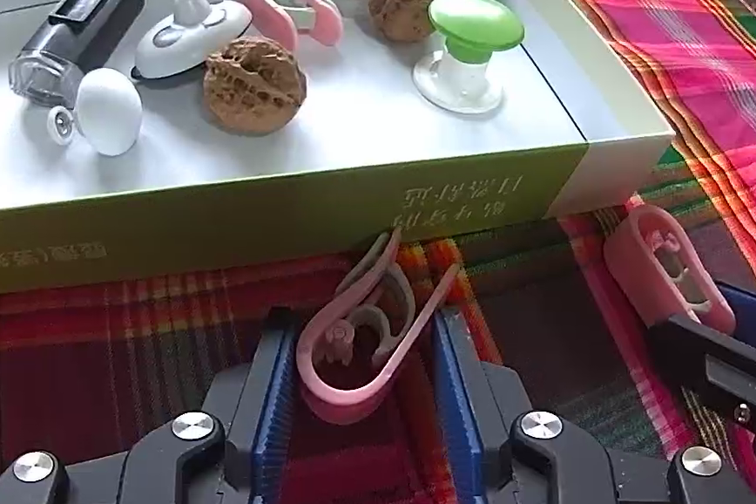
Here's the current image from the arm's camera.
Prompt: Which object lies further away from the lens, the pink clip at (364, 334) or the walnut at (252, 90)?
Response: My answer is the walnut.

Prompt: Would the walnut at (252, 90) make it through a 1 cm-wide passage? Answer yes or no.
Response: No

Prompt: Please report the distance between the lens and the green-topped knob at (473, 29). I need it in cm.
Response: I'd estimate 16.5 cm.

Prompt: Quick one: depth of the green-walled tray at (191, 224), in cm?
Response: Roughly 11.6 cm.

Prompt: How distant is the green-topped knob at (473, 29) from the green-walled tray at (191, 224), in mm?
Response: Around 107 mm.

